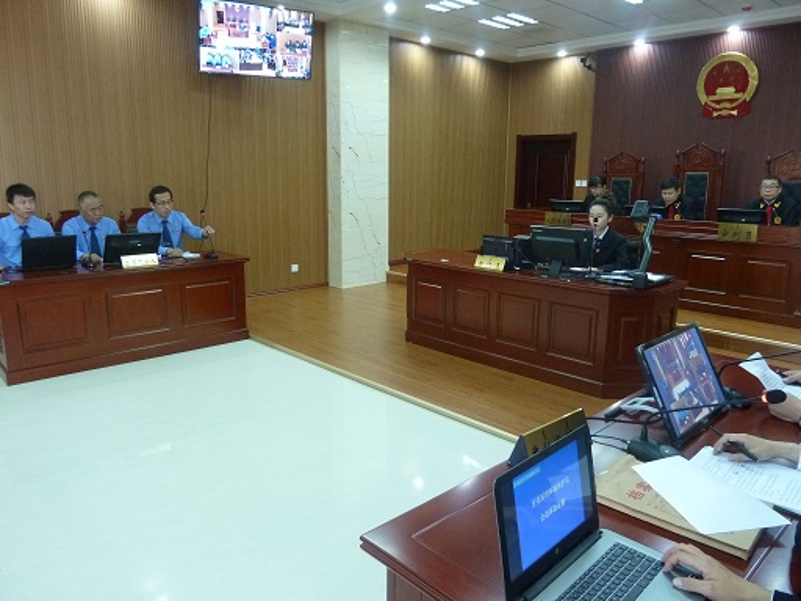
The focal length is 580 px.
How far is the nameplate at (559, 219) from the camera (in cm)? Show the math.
Edge pixels: (544, 218), (571, 218)
True span ≈ 32.9 cm
Span in pixels = 571 − 544 = 27 px
Distance = focal length × true span / span in pixels = 580 × 32.9 / 27 = 706.7 cm
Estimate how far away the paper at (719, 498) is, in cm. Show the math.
Edge pixels: (633, 467), (789, 523)
True span ≈ 40.9 cm
Span in pixels = √((789 − 633)² + (523 − 467)²) = 166 px
Distance = focal length × true span / span in pixels = 580 × 40.9 / 166 = 142.9 cm
